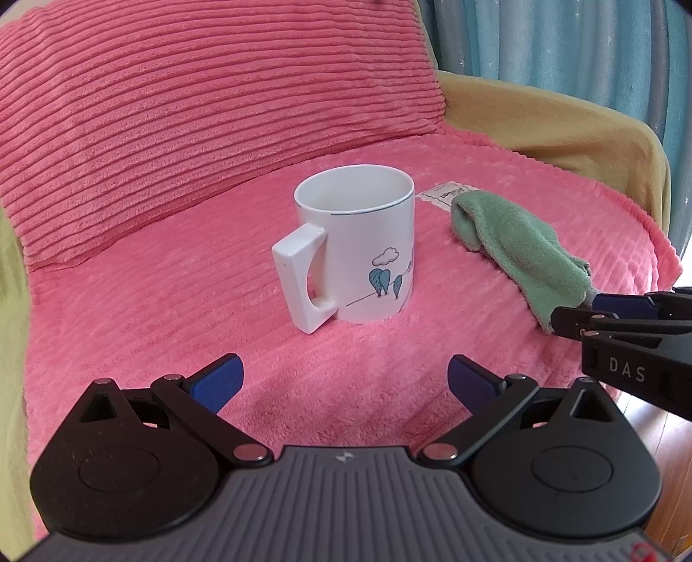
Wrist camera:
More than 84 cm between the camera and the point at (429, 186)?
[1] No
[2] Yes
1
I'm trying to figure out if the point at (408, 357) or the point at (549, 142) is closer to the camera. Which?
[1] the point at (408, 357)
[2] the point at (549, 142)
1
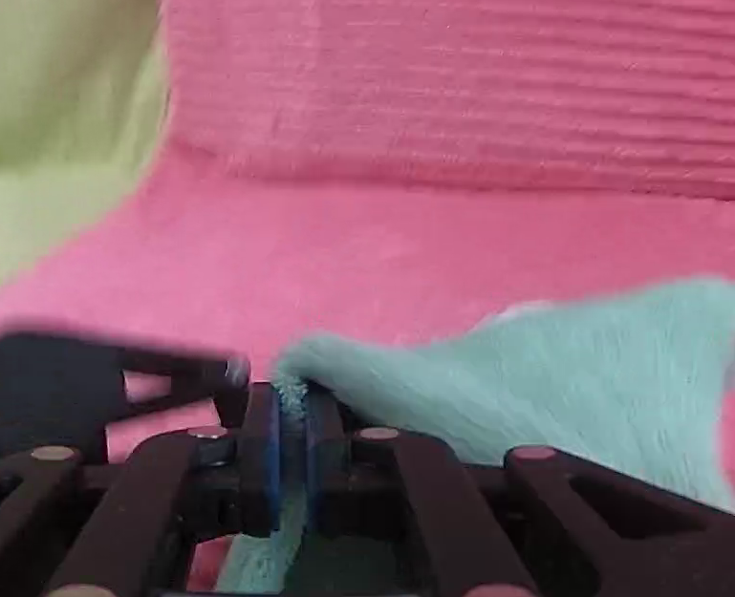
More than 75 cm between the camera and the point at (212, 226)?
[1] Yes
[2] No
2
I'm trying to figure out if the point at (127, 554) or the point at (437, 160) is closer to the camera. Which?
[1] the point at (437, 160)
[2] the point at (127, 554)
2
